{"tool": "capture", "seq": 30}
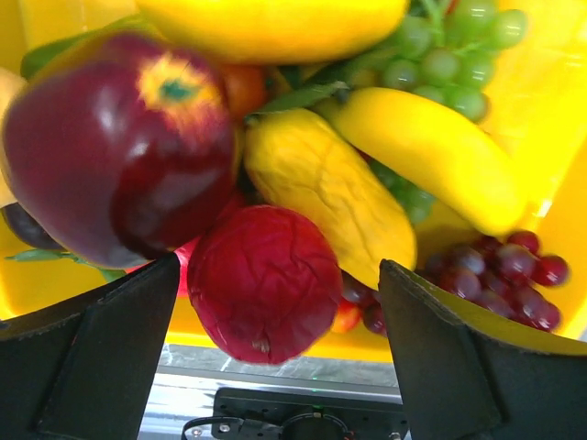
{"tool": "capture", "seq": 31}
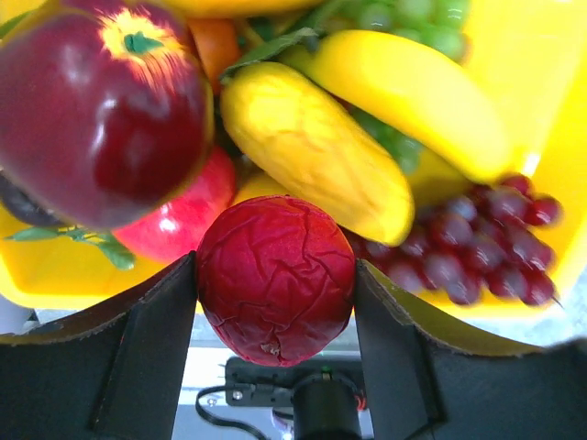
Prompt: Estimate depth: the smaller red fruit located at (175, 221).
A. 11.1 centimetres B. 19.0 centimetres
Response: B. 19.0 centimetres

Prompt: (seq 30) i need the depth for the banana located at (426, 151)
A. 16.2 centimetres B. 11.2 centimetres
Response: A. 16.2 centimetres

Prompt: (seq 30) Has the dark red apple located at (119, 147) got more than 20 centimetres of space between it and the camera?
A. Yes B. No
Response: B. No

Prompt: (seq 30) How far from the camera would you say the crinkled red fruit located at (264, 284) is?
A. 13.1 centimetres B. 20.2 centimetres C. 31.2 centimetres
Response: A. 13.1 centimetres

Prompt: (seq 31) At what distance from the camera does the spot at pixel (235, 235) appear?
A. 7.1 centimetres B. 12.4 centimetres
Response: B. 12.4 centimetres

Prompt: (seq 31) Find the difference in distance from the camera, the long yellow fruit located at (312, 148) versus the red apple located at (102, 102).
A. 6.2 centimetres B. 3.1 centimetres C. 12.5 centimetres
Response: A. 6.2 centimetres

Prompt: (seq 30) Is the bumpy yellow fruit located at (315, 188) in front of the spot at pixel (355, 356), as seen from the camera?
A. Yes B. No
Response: A. Yes

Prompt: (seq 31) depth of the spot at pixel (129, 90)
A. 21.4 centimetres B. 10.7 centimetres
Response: B. 10.7 centimetres

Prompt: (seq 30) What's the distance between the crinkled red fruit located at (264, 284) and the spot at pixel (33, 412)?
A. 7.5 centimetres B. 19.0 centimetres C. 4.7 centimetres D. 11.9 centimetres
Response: A. 7.5 centimetres

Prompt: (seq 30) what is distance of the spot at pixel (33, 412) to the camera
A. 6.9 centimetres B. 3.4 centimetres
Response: A. 6.9 centimetres

